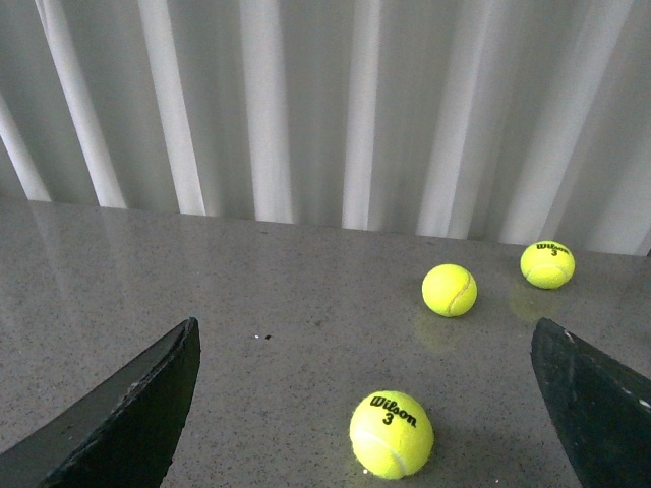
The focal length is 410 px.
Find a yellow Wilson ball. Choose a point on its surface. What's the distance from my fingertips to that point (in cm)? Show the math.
Where the fingertips would meet: pixel (360, 335), depth: about 10.2 cm
Yellow Wilson ball: pixel (547, 264), depth: about 57.2 cm
Ahead = object depth - fingertip depth = 57.2 - 10.2 = 47.0 cm
Right of the fingertips: about 30.7 cm
Down from the fingertips: about 0.0 cm
Straight-line distance = sqrt(ahead^2 + right^2 + down^2) = sqrt(47.0^2 + 30.7^2 + 0.0^2) = 56.1 cm
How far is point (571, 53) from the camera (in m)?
0.530
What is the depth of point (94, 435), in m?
0.062
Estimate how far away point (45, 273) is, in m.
0.587
